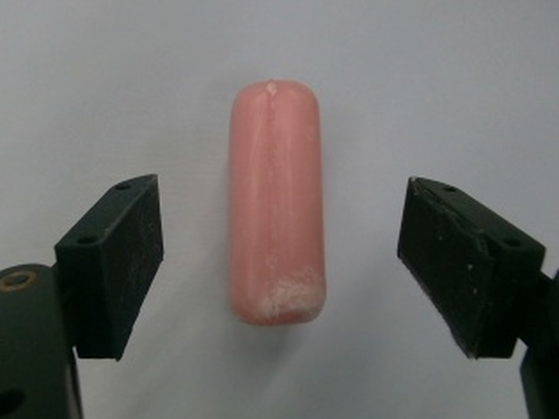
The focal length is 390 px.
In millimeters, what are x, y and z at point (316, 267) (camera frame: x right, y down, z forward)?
(11, 17, 116)

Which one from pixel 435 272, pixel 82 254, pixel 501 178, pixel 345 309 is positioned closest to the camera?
pixel 82 254

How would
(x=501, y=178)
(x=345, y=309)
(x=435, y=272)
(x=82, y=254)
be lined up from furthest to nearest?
1. (x=501, y=178)
2. (x=345, y=309)
3. (x=435, y=272)
4. (x=82, y=254)

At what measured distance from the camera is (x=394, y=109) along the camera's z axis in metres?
0.19

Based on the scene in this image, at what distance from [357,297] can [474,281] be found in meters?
0.09

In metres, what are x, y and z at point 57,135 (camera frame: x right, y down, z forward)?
(-0.099, -0.033, 0.166)

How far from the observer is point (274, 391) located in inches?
6.17

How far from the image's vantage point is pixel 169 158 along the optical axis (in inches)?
6.71

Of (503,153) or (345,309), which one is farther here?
(503,153)

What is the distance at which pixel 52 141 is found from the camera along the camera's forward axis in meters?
0.17

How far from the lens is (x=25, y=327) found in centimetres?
5.8

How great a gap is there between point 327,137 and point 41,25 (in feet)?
0.48

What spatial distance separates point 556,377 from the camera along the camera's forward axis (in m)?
0.07

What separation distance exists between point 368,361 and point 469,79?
14.5 cm

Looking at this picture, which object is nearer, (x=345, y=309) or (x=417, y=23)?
(x=345, y=309)

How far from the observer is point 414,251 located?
4.15 inches

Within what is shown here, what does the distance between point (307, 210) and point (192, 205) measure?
6.8 centimetres

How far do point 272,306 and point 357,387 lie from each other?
3.01 inches

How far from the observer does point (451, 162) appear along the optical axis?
0.614 ft

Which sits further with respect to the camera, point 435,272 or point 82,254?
point 435,272

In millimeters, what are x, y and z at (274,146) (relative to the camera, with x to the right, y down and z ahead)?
(-2, -20, 121)

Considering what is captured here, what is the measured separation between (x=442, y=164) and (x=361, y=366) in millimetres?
100

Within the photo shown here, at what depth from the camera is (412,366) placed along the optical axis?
16.6cm
